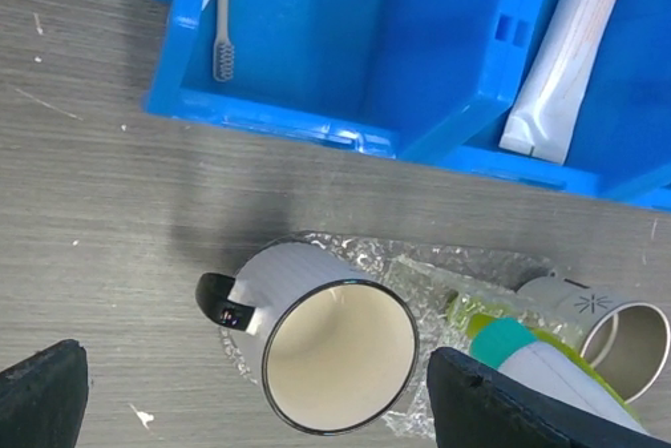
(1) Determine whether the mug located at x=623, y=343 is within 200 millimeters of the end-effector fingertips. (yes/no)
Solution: No.
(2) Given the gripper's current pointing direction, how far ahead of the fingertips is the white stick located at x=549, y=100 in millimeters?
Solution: 255 millimeters.
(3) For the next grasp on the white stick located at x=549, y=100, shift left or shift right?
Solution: Right.
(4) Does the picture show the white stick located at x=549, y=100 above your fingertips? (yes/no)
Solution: Yes.
